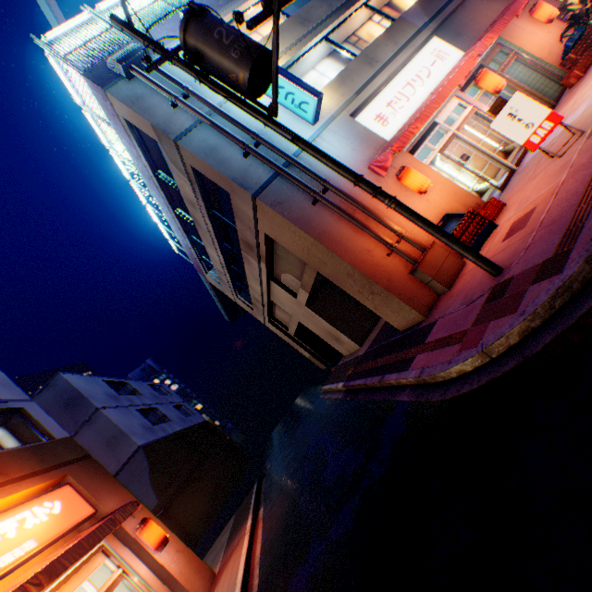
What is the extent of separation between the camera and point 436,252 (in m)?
7.81

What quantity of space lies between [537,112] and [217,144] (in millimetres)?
8142

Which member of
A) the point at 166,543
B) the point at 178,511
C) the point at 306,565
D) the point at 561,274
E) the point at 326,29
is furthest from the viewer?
the point at 178,511

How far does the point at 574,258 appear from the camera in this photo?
371 cm

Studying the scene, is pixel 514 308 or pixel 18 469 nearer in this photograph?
pixel 514 308

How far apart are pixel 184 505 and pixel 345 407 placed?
1806 cm

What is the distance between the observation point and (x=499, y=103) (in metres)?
6.98

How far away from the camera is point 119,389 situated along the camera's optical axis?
22531 millimetres

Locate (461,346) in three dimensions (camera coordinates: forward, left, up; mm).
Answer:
(4848, -2704, -826)

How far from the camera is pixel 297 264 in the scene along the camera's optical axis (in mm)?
11570

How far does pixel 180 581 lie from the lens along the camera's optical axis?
8164 mm

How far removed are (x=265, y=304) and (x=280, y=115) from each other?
1069cm

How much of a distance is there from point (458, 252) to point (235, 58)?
5266 mm

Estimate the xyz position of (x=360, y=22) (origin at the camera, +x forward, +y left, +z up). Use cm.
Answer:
(1260, -274, 1164)

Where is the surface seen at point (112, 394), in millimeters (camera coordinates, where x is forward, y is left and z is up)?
(18328, 11369, -6100)

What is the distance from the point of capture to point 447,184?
910cm

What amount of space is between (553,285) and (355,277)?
4.84 meters

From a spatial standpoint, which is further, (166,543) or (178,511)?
(178,511)

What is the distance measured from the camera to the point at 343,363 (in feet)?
50.2

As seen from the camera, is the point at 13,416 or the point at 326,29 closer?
the point at 13,416

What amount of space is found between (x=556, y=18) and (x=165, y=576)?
24.3 meters

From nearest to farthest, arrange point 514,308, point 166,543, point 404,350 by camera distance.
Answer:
point 514,308
point 404,350
point 166,543

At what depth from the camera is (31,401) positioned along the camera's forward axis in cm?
1052
